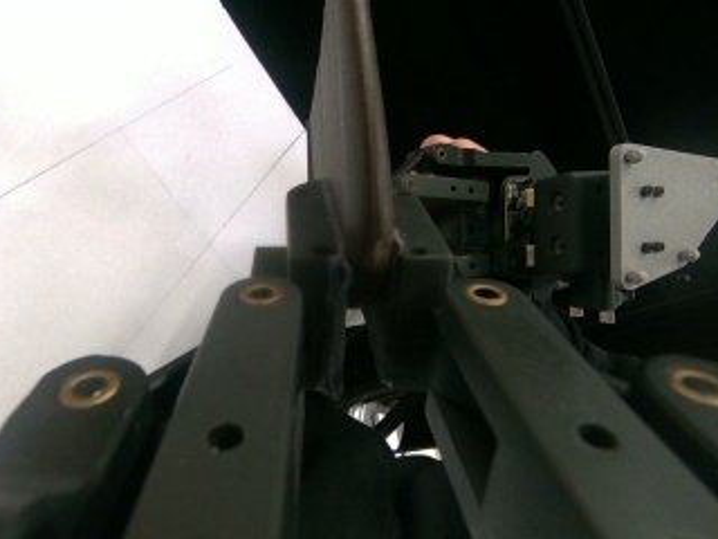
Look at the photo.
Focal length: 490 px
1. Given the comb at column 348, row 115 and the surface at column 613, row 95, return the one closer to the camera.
the comb at column 348, row 115
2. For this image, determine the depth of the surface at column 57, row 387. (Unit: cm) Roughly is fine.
~6 cm
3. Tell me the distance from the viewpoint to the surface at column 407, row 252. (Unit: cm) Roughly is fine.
~9 cm
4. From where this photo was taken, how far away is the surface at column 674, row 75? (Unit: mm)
~1078 mm
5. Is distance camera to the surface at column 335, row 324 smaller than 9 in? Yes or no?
yes
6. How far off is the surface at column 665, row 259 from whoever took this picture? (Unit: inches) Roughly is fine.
~8 in
